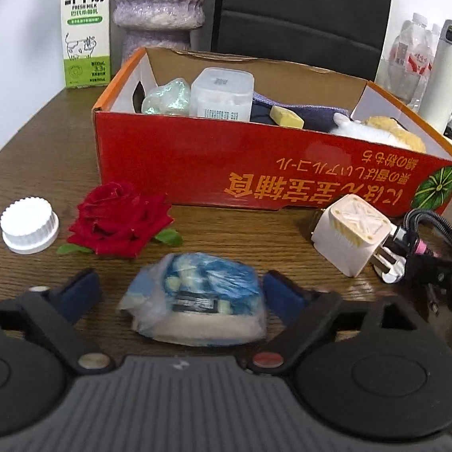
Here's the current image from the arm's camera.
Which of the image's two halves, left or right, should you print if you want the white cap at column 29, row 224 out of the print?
right
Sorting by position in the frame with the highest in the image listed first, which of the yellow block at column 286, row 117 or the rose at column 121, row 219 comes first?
the yellow block
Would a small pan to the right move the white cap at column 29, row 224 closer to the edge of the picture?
yes
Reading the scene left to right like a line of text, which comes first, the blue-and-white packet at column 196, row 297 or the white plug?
the blue-and-white packet
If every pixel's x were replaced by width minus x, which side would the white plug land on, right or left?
left
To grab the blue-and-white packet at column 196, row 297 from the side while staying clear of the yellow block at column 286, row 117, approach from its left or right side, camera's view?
left
